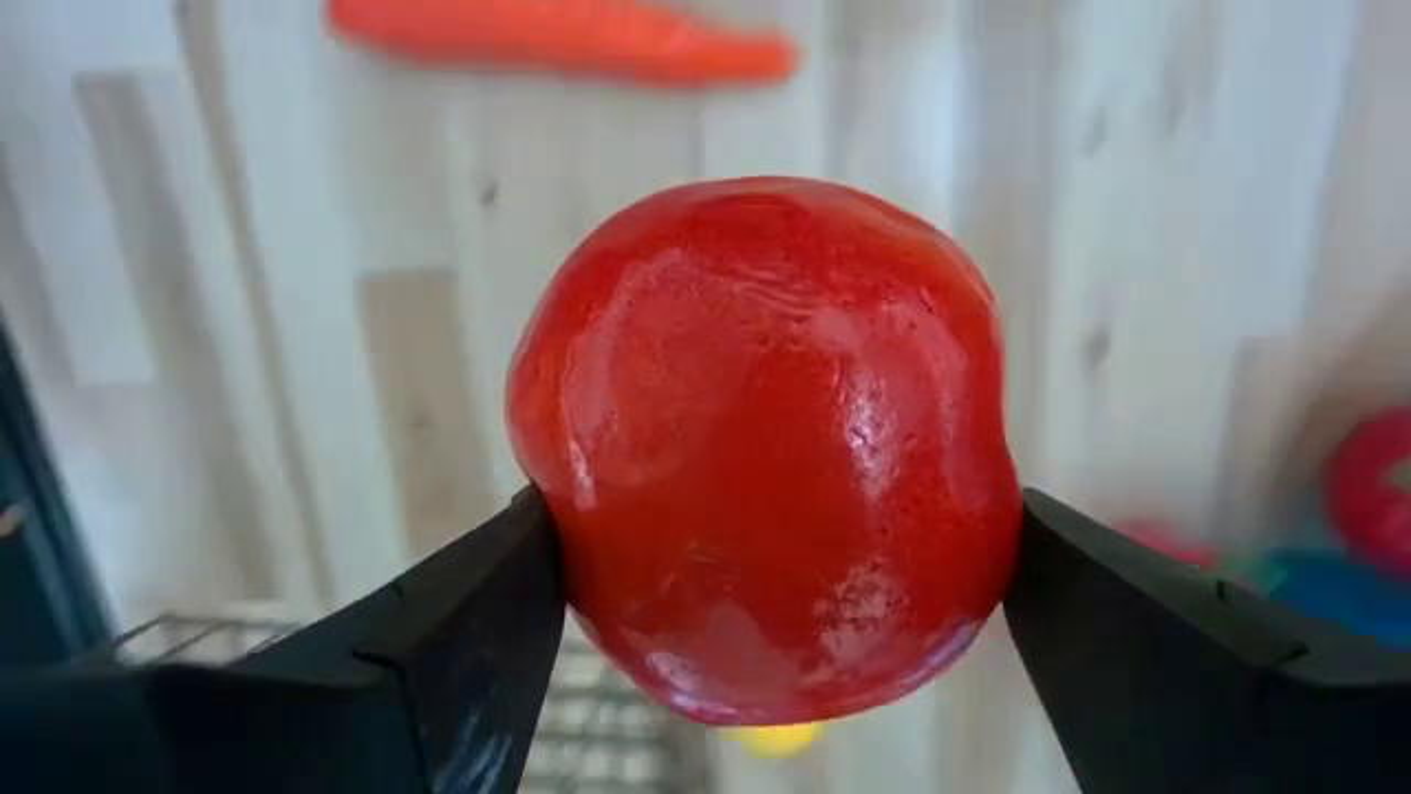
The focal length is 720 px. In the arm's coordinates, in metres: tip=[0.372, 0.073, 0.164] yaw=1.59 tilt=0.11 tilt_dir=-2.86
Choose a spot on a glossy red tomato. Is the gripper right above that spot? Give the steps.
Glossy red tomato: at (772, 453)
Going straight down, the gripper lands at: (784, 522)
Offset right in the picture ≈ -0.004 m
Offset up in the picture ≈ 0.019 m
Picture right, in the arm's axes = (cos(yaw), sin(yaw)) = (cos(1.59), sin(1.59)) = (-0.019, 1.000)
Picture up, in the arm's axes = (-sin(yaw), cos(yaw)) = (-1.000, -0.019)
Move = offset right × picture right + offset up × picture up = -0.004 × (-0.019, 1.000) + 0.019 × (-1.000, -0.019) = (-0.019, -0.004) m
Goal = tip + move = (0.372, 0.073) + (-0.019, -0.004) = (0.353, 0.069) m
Length of the move = √((-0.019)² + (-0.004)²) = 0.019 m
Lined up (within 0.02 m)? 0.019 < 0.02, so yes
